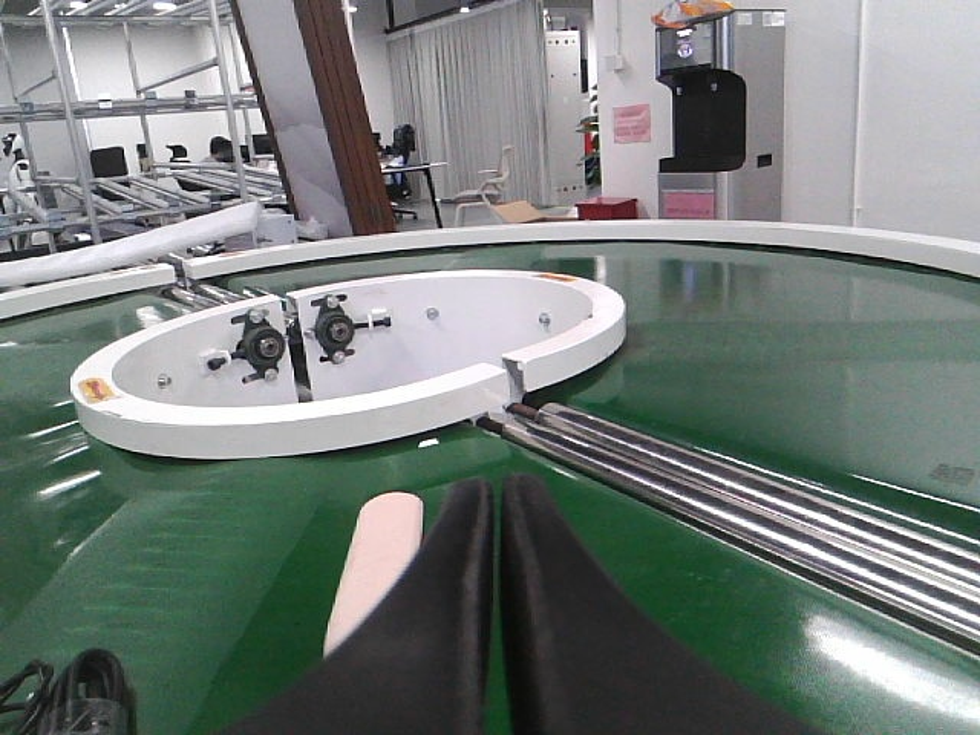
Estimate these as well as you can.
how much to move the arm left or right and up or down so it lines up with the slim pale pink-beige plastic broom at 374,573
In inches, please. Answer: left by 2.2 inches and down by 6.6 inches
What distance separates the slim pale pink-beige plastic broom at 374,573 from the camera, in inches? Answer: 14.5 inches
